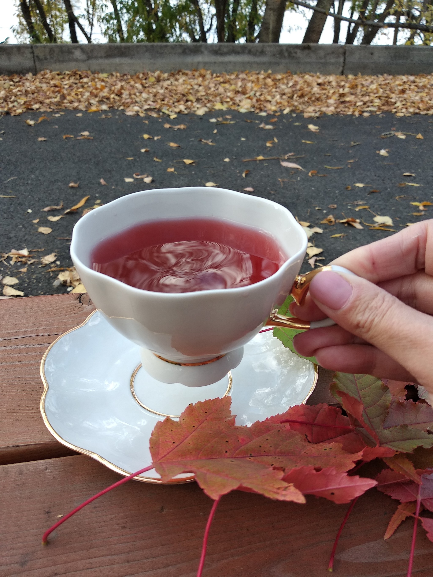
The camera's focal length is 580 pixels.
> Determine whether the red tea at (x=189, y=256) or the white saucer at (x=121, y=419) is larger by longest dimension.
The white saucer
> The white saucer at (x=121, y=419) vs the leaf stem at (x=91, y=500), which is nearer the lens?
The leaf stem
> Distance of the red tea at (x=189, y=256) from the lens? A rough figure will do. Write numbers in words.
Eleven inches
